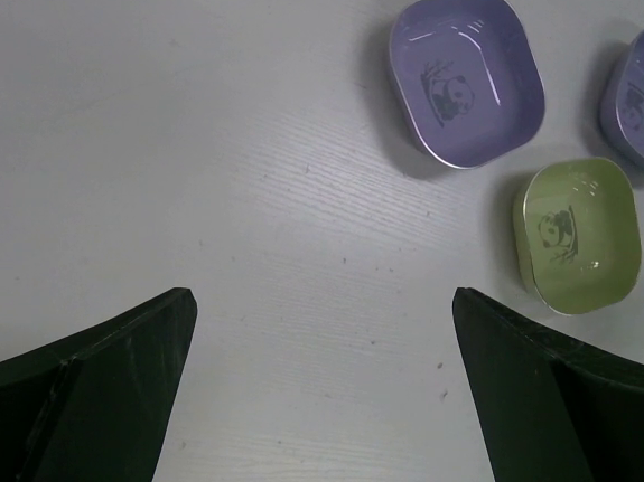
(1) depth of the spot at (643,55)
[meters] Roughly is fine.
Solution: 0.46 metres
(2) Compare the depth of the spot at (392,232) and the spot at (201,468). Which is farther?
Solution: The spot at (392,232)
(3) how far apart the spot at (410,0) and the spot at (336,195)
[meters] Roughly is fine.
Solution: 0.19 metres
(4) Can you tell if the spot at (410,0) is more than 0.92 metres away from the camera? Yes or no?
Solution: No
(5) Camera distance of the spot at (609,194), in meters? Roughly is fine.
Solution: 0.43 metres
